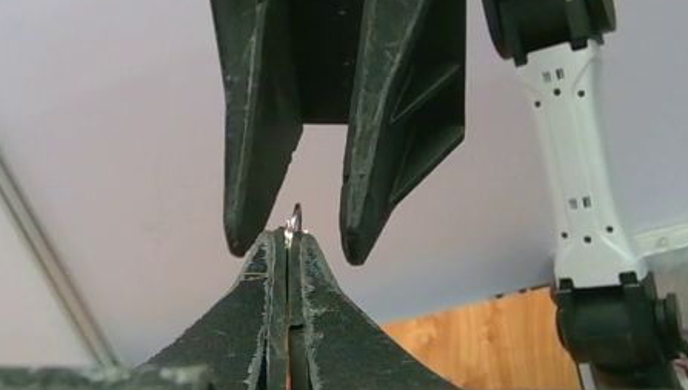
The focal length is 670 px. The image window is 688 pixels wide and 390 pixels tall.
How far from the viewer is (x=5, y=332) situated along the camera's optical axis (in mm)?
927

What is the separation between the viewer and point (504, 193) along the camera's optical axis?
0.876 m

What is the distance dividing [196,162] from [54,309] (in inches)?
13.93

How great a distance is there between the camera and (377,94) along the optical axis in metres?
0.173

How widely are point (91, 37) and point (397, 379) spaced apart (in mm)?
903

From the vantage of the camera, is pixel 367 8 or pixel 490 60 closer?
pixel 367 8

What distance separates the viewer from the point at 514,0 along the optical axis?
0.535 meters

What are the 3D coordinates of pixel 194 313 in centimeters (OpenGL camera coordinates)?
(-23.6, -18.6, -103.7)

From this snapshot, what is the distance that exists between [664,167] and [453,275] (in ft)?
0.968

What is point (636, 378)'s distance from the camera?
56.1cm

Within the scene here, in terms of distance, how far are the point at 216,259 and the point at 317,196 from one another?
194 millimetres

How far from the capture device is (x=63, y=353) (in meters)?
1.026

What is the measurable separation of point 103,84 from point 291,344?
89.4 cm

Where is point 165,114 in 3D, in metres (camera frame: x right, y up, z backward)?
(-0.249, 0.111, -0.906)

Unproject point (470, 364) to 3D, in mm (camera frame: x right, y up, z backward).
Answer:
(139, -188, -763)

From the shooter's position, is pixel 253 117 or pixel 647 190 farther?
pixel 647 190

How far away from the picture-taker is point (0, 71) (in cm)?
91.7

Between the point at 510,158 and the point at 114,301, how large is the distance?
2.133 ft

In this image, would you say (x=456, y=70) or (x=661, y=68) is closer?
(x=456, y=70)

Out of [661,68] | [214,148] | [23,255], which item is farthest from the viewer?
[23,255]

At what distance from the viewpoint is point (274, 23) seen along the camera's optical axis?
0.644ft

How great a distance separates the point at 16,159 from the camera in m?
0.975

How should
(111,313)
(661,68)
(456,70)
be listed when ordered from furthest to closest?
(111,313)
(661,68)
(456,70)
